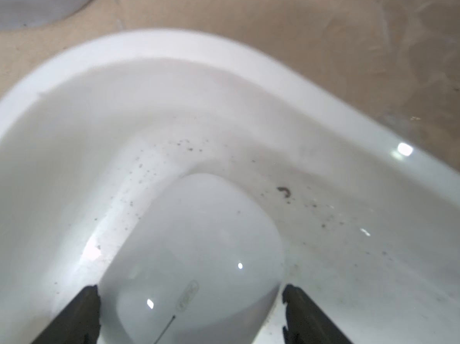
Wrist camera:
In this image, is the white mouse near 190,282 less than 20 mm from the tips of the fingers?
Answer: Yes
